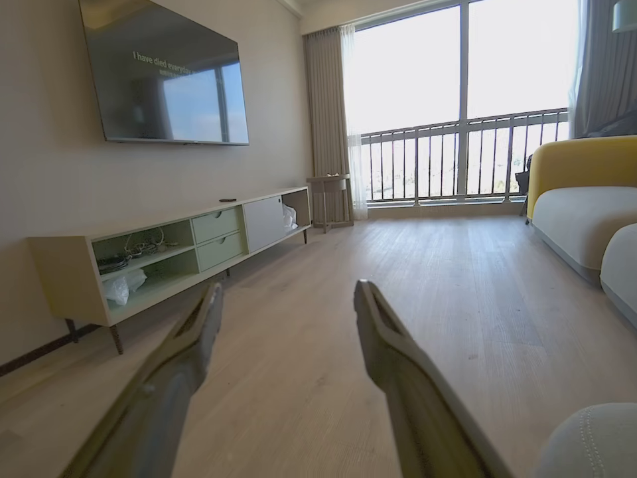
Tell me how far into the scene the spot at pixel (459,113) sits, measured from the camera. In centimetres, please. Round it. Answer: approx. 313 cm
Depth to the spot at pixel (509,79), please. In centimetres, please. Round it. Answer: approx. 294 cm
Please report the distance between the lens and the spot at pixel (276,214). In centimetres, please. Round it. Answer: approx. 225 cm
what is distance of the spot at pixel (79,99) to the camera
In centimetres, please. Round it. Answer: approx. 134 cm
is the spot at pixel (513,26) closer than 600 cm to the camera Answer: yes
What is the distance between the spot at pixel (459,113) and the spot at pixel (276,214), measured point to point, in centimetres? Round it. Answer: approx. 207 cm
